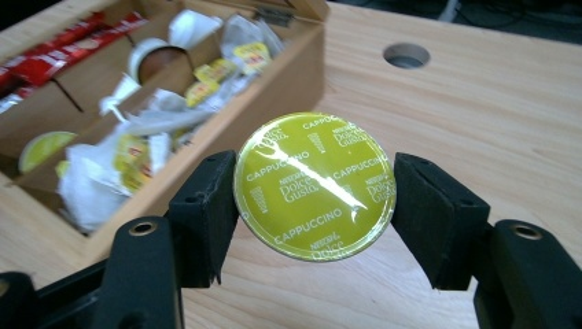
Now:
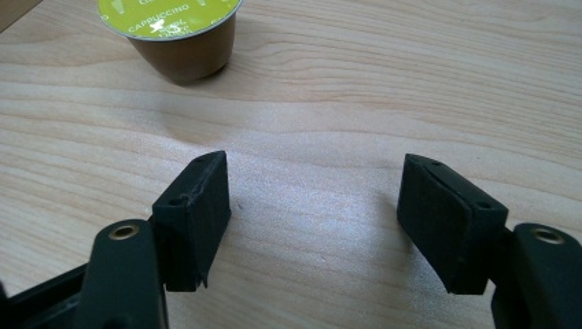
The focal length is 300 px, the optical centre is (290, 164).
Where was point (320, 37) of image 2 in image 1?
hidden
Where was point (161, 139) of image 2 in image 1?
out of view
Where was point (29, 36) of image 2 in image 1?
[242, 231]
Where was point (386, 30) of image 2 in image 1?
hidden
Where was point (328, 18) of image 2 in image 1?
hidden
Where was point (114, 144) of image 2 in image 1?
out of view
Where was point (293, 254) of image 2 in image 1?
out of view
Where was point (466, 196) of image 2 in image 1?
on the gripper
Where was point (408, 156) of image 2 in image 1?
on the gripper
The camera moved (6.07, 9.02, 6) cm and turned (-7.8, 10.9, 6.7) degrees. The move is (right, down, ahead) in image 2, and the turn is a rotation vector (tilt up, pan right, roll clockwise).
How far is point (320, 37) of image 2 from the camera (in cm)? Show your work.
In image 1: hidden, so can't triangulate
Depth ≈ 15.2 cm
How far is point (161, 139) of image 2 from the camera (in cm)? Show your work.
In image 1: out of view, so can't triangulate
Depth ≈ 12.1 cm
